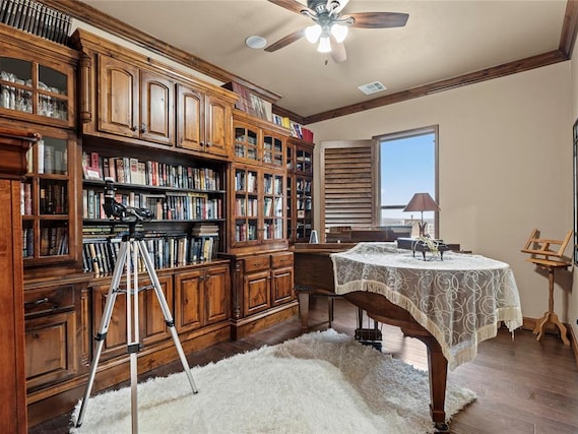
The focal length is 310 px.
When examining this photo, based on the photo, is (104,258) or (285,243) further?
(285,243)

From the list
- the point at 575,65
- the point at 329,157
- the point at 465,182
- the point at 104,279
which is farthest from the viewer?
the point at 329,157

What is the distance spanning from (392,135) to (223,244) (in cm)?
262

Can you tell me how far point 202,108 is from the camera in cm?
284

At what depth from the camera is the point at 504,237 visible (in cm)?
324

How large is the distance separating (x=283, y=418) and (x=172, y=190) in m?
2.03

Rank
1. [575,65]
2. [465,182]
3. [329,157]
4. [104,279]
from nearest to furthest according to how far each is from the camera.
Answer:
[104,279], [575,65], [465,182], [329,157]

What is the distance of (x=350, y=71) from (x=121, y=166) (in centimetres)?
250

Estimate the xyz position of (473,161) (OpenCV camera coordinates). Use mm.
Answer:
(2096, -633, 3442)

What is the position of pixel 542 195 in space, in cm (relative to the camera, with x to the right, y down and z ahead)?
(255, -21, 303)

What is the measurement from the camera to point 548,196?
3011 mm

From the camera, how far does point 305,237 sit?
15.0ft

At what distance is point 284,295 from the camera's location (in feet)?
11.7

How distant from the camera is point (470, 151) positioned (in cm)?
346

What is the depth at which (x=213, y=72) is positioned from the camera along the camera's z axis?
331 cm

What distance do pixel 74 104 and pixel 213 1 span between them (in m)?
1.23

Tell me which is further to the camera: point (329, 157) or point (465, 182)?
point (329, 157)

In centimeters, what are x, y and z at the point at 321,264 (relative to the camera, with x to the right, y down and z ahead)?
(24, 35, 228)

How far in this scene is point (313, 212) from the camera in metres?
4.77

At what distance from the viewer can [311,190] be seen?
470 centimetres

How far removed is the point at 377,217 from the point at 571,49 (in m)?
2.52

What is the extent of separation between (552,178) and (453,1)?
6.49 feet

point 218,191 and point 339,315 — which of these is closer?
point 218,191
